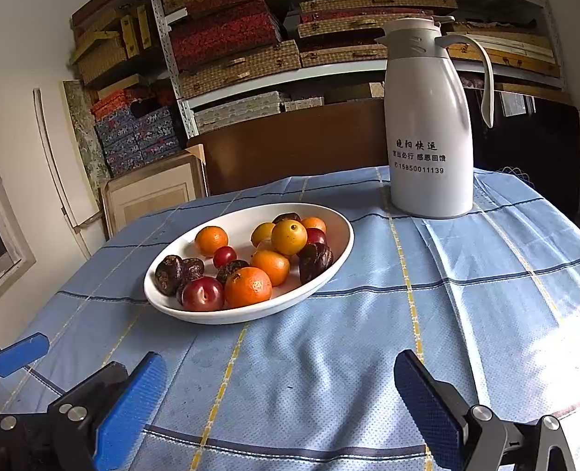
Query: What's the straight distance from point (132, 184) over to point (241, 150), in mm?
Result: 590
Query: Looking at this photo, is point (346, 404) or point (132, 184) farther from where the picture was taken?
Result: point (132, 184)
Query: Could you work out the distance between point (263, 319) and point (506, 188), in mm?
Result: 473
Query: How much distance separates the camera from point (506, 188), in mm?
Result: 404
